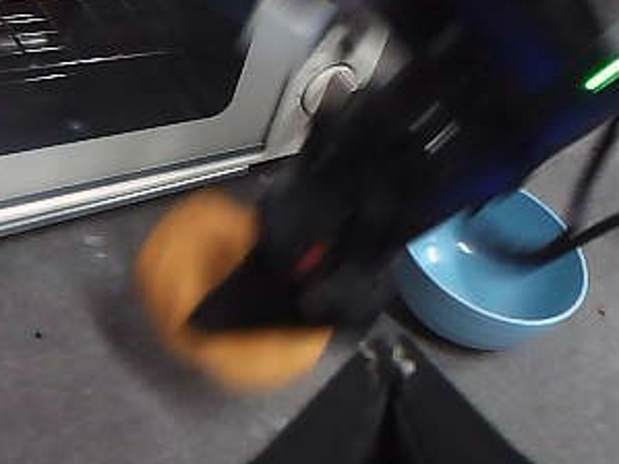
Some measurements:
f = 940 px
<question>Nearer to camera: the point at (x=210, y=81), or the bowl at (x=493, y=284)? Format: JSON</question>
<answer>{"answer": "point at (x=210, y=81)"}</answer>
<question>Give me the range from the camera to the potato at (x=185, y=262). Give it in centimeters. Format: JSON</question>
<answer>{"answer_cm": 43.4}</answer>
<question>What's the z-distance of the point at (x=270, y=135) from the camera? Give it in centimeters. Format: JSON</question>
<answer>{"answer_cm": 55.5}</answer>
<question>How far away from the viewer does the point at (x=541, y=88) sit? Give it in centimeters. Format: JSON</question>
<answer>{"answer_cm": 31.0}</answer>
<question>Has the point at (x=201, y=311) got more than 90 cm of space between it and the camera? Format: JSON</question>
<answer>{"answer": false}</answer>
